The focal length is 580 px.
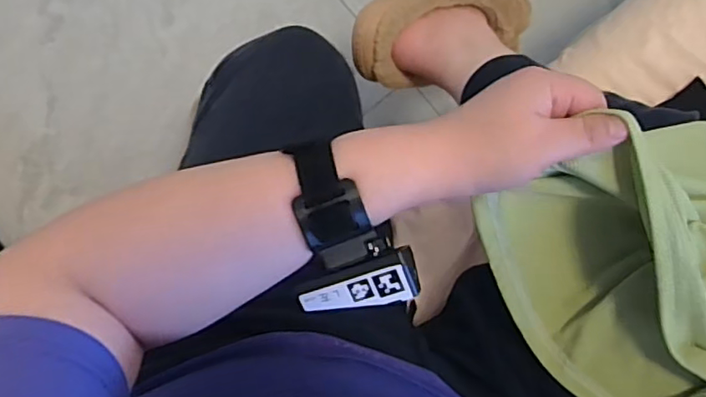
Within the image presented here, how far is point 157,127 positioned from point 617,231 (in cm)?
84.4

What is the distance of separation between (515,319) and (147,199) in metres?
0.267

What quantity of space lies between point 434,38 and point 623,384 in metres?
0.407

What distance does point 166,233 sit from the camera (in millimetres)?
306

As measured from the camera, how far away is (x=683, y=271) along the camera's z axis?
0.344m

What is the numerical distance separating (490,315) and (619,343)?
9.7 centimetres

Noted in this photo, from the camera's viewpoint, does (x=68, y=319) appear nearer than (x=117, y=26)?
Yes

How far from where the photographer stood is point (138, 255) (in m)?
0.302

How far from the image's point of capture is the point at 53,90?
1.046 metres

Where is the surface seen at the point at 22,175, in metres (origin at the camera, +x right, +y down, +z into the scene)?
(-0.531, -0.038, 1.027)

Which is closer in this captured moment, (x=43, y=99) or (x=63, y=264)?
(x=63, y=264)

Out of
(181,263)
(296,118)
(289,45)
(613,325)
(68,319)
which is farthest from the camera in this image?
(289,45)

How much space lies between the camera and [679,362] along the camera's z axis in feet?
1.208

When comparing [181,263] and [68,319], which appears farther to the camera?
[181,263]

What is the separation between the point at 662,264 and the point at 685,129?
199 millimetres

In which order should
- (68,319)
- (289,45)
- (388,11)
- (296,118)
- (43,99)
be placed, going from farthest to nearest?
1. (43,99)
2. (388,11)
3. (289,45)
4. (296,118)
5. (68,319)

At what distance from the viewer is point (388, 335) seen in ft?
1.462

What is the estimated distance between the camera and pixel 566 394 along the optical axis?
1.346 feet

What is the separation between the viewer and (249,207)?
0.309 m

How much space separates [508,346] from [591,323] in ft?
0.212

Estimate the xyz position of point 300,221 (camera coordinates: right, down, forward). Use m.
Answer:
(-0.026, 0.012, 0.308)

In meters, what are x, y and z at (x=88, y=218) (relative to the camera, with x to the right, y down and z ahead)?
(-0.127, 0.010, 0.303)

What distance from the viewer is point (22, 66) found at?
1.046m
